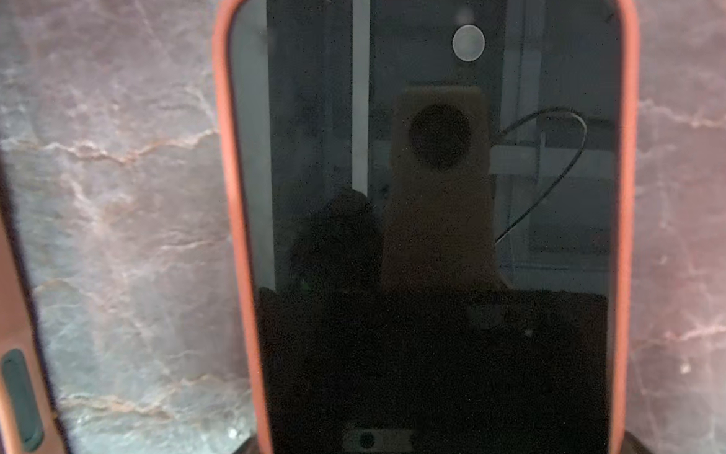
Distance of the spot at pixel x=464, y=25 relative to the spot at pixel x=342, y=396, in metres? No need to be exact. 0.07
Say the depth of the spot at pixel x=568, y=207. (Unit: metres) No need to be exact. 0.07
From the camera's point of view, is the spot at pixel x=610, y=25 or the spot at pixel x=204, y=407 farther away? spot at pixel x=204, y=407
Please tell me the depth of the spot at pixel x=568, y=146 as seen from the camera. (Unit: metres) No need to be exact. 0.07
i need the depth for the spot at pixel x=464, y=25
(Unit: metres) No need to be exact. 0.07
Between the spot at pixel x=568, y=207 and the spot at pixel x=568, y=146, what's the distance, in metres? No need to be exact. 0.01
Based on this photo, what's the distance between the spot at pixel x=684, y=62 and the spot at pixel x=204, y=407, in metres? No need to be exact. 0.12
